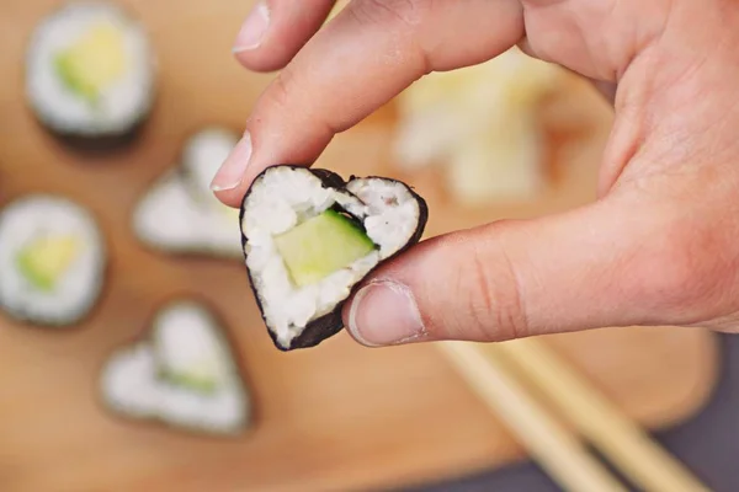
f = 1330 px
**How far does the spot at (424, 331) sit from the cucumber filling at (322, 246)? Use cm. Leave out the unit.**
2.4

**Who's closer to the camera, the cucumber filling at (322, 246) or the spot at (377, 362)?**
cucumber filling at (322, 246)

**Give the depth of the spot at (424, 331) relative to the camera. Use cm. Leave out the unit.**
24.3

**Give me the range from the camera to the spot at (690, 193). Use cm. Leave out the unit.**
23.3

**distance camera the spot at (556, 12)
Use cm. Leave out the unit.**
26.6

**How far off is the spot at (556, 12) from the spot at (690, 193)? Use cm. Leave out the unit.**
5.3

